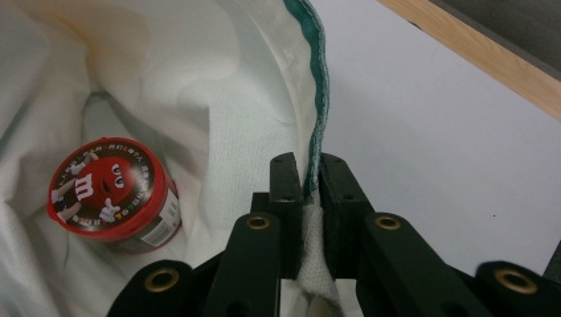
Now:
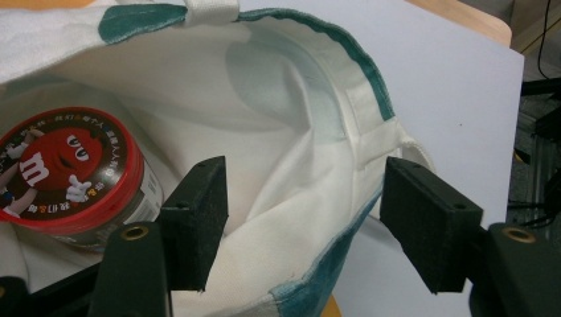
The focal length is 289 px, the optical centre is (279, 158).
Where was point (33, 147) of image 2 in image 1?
[88, 168]
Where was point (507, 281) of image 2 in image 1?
on the gripper
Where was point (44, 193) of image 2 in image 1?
[85, 208]
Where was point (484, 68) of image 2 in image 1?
[545, 154]
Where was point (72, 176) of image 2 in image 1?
[108, 199]
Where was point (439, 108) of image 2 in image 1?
[474, 189]
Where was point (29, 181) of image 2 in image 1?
[78, 196]
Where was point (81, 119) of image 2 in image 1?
[127, 151]
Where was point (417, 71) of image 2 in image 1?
[461, 144]
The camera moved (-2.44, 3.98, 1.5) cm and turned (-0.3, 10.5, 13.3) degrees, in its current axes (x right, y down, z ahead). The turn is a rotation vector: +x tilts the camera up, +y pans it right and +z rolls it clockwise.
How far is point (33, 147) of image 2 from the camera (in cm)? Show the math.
In image 1: (88, 168)
Lens distortion: small
Without the rotation = (88, 168) rotated by (0.3, -10.5, -13.3) degrees = (10, 225)
Disparity in y = 225 − 147 = 78 px
Pixels from centre = 225 − 158 = 67 px
Depth = (focal length × move down − pixels from centre × move ahead) / disparity = (289 × 3.98 − 67 × 1.5) / 78 = (1150.22 − 100.5) / 78 = 1049.72 / 78 = 13.5 cm
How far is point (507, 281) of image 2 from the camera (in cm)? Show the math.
In image 1: it moves with the camera, so can't triangulate
Estimated depth ≈ 5.2 cm
